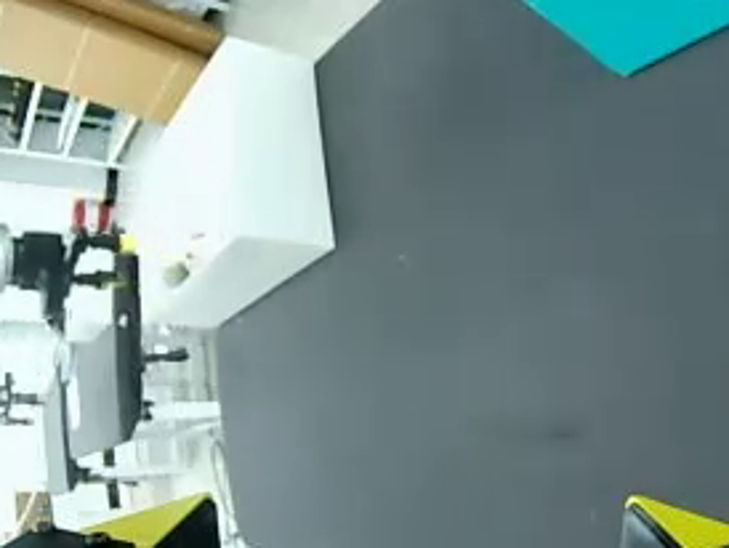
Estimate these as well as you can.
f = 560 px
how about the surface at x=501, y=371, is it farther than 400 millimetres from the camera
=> yes
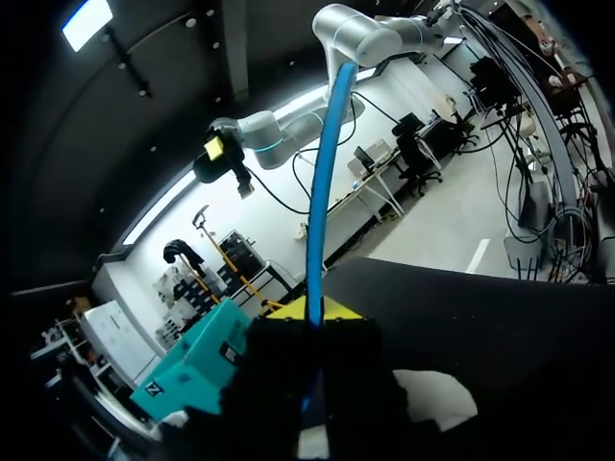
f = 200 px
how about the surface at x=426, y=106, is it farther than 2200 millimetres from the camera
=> yes
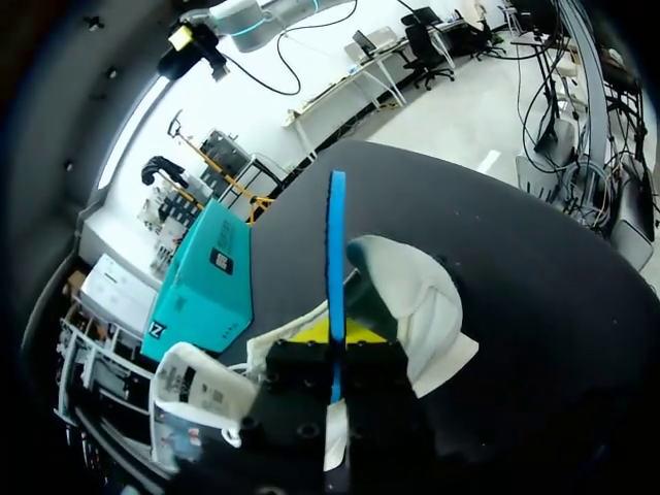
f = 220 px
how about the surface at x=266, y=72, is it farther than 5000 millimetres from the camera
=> no
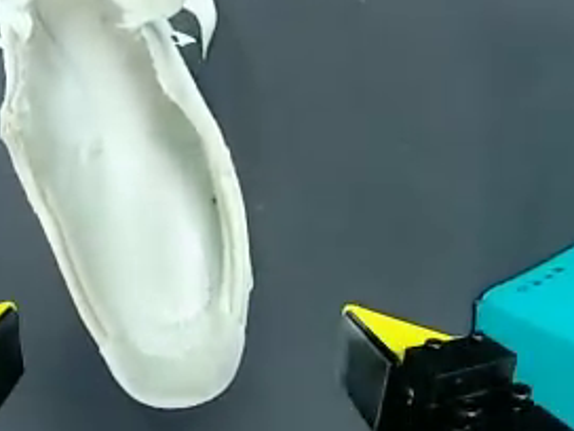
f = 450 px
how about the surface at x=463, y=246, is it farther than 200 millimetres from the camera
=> yes
